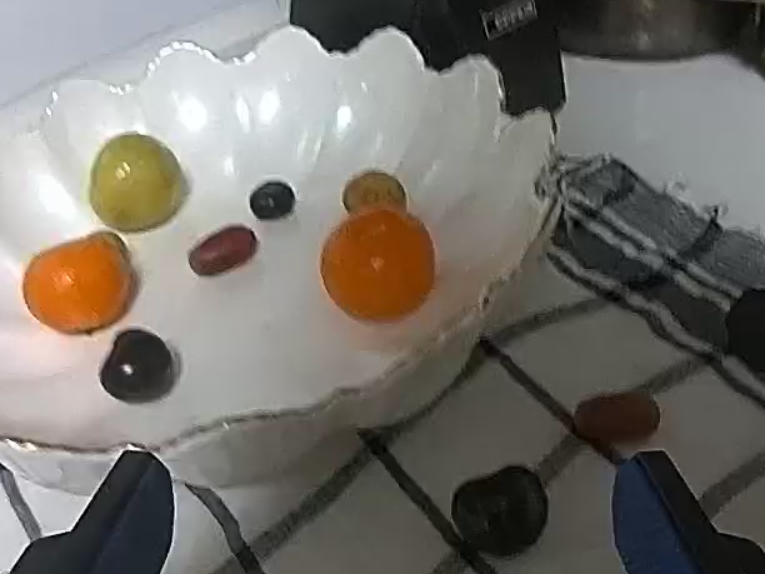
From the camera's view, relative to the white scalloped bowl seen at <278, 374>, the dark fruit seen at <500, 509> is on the right.
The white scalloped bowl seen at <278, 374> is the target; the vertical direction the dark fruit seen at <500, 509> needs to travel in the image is up.
